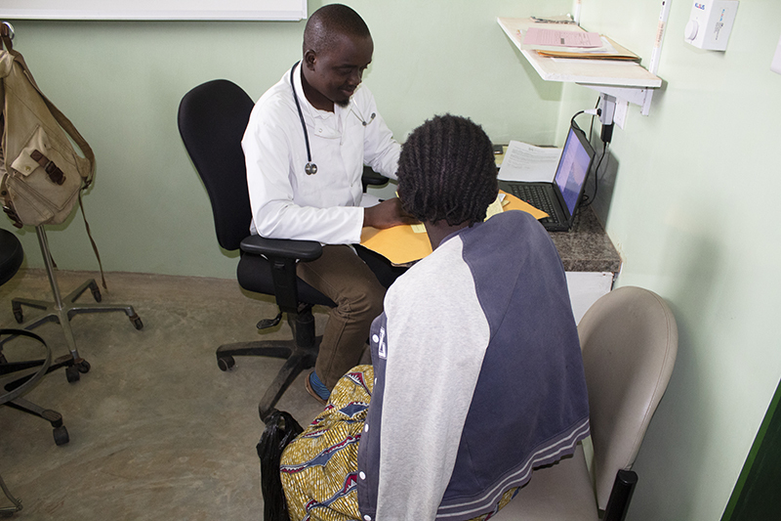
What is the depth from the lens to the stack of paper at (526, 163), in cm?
202.1
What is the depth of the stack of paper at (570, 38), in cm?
153.1
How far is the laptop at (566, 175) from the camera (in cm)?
171.9
